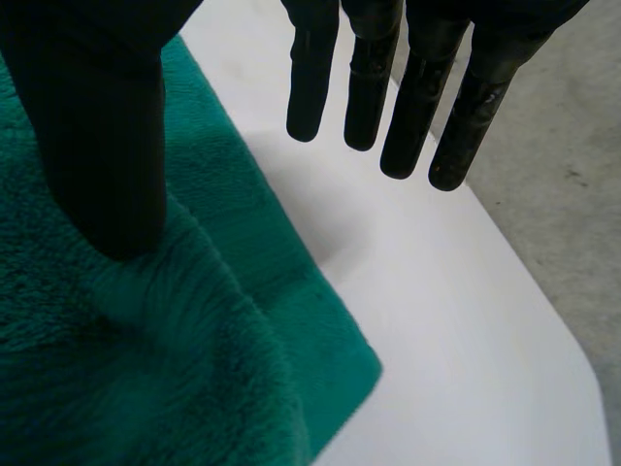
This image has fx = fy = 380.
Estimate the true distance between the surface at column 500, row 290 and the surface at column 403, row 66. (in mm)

320 millimetres

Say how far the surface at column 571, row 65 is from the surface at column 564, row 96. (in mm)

34 millimetres

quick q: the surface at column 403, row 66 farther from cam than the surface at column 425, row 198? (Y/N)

Y

